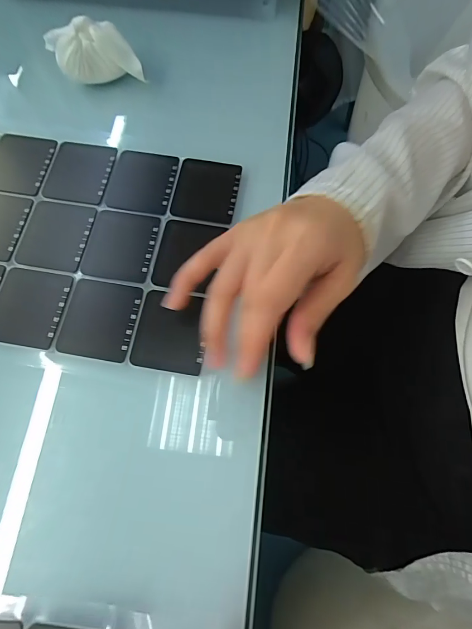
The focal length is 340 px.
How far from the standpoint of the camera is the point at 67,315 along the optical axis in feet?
0.79

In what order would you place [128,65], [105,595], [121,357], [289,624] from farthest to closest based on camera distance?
[289,624]
[128,65]
[121,357]
[105,595]

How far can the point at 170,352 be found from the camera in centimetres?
23.5

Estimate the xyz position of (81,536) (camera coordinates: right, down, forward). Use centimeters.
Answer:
(-8.9, 12.8, 19.7)

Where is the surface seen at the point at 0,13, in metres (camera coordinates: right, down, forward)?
(-0.256, -0.328, 0.371)

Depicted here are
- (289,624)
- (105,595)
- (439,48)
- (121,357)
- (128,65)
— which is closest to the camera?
(105,595)

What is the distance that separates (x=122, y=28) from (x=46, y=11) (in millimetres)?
82

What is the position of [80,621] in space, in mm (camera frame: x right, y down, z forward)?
(-83, 163, 181)

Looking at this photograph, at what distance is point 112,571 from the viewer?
0.611 ft

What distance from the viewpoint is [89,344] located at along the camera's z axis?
236mm

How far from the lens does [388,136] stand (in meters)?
0.25

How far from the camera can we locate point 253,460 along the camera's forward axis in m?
0.20

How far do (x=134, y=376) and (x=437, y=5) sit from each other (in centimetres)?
98.3

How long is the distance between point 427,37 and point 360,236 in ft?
2.97

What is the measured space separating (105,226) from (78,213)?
25mm

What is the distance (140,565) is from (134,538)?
13 mm

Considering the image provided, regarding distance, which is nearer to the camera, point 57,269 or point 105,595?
point 105,595

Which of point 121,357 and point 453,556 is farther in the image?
point 453,556

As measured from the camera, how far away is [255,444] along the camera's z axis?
202 mm

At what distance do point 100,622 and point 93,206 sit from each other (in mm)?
267

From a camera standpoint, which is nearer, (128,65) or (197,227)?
(197,227)

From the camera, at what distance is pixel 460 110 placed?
0.27m

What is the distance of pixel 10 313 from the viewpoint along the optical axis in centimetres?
24.3
